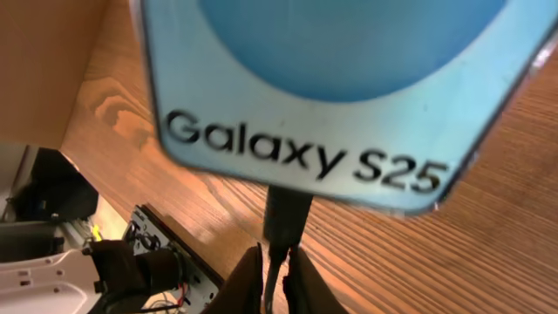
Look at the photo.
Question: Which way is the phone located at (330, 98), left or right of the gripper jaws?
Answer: Aligning the TCP with the phone located at (330, 98) requires a shift to the right.

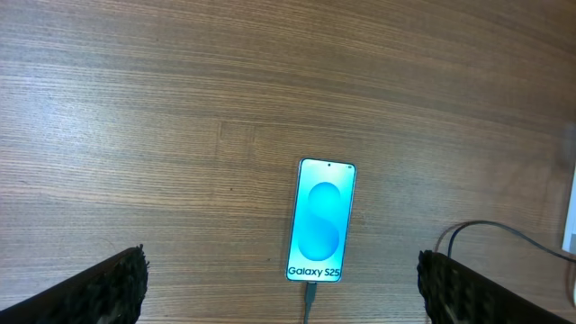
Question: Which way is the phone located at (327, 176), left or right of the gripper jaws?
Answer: Aligning the TCP with the phone located at (327, 176) requires a shift to the right.

